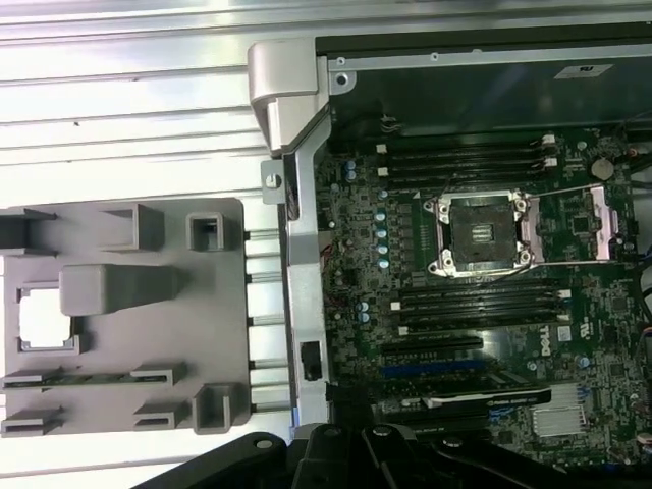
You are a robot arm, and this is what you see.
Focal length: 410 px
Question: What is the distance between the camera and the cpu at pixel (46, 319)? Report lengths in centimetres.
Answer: 35 centimetres

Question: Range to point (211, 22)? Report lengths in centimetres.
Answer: 38 centimetres

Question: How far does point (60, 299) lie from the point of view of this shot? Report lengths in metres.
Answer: 0.23 metres

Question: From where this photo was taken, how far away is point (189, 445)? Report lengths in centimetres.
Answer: 36 centimetres

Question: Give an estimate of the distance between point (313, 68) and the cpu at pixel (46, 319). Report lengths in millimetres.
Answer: 315 millimetres

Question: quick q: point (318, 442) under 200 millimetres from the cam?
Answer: Yes

